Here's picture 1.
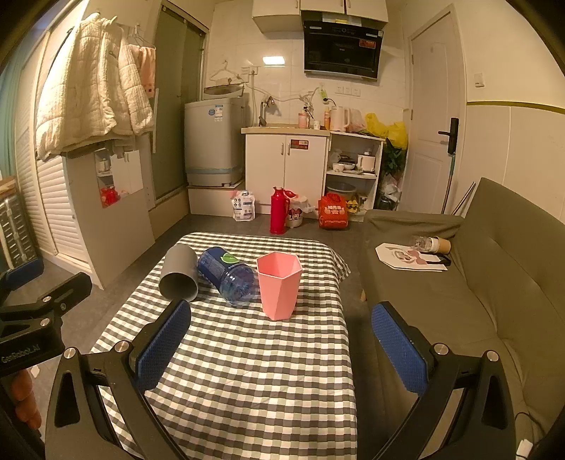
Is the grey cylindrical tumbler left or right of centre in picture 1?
left

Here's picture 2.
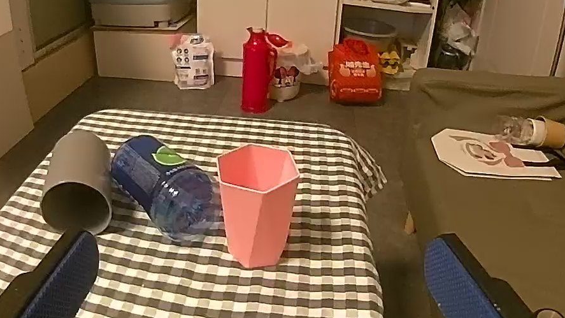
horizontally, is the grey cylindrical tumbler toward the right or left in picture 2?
left

